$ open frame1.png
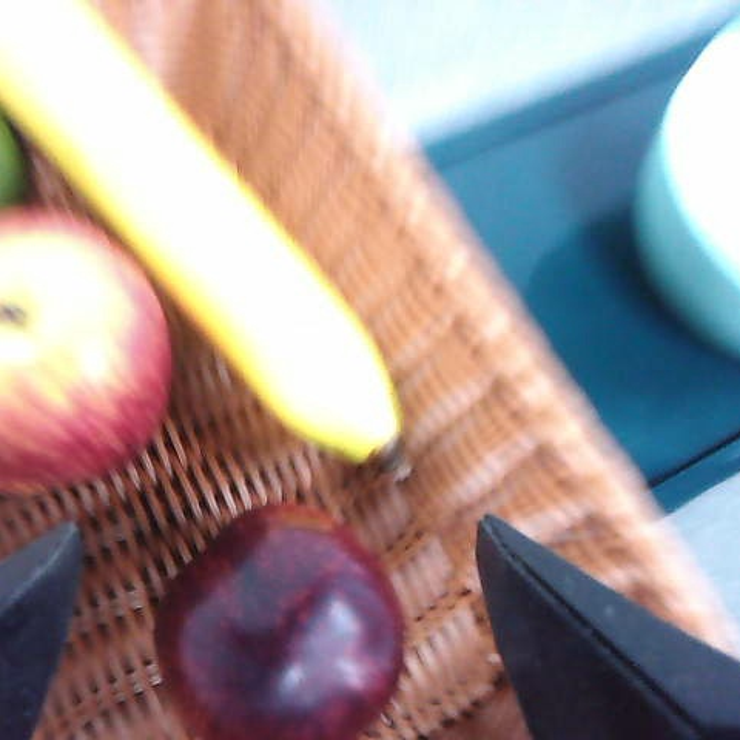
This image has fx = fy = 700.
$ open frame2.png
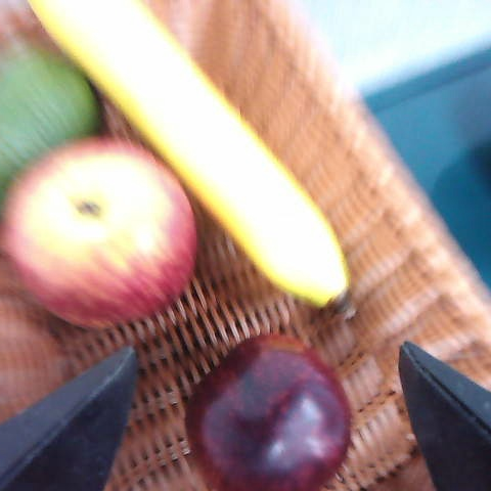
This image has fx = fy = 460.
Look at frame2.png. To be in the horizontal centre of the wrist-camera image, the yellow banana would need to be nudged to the right.
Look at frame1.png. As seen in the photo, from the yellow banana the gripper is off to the right.
